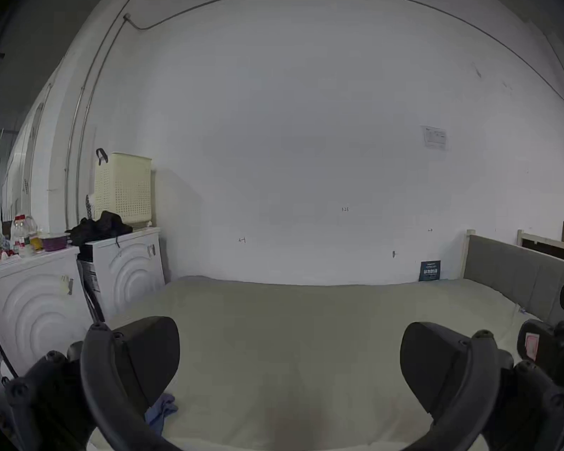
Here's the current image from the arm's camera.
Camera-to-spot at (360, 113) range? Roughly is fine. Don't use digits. forty-three inches
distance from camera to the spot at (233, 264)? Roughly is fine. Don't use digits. fifty-two inches
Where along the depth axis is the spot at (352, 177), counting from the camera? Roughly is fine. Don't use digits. forty-five inches
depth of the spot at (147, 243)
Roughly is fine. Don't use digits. forty-four inches
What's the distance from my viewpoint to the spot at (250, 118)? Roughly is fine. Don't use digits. forty-seven inches
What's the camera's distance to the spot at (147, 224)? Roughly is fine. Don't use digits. fifty inches
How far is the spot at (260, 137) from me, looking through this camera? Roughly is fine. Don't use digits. forty-seven inches
